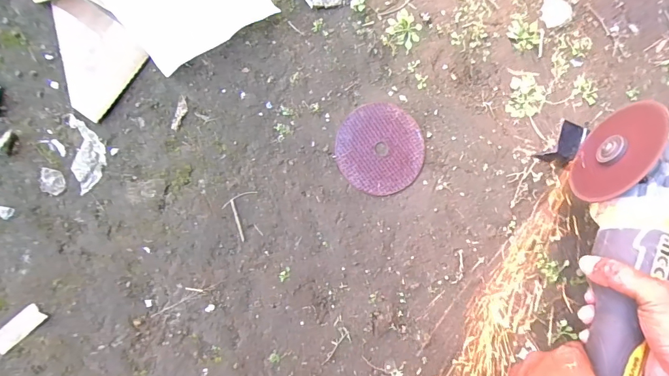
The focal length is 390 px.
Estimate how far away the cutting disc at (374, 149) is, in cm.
44.5
